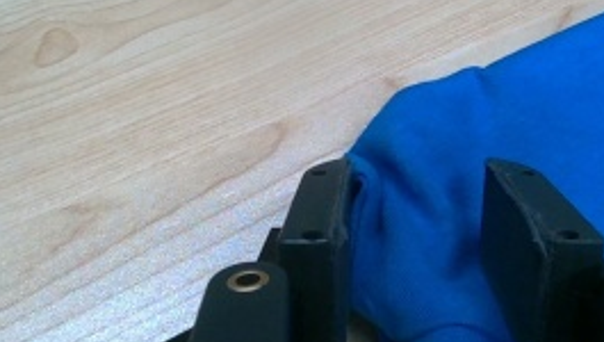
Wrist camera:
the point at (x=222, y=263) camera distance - 11.2 centimetres
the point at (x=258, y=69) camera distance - 14.2 centimetres
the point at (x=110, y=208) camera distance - 12.2 centimetres
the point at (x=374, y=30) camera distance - 14.7 centimetres
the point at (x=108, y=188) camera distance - 12.5 centimetres
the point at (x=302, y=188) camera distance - 8.9 centimetres
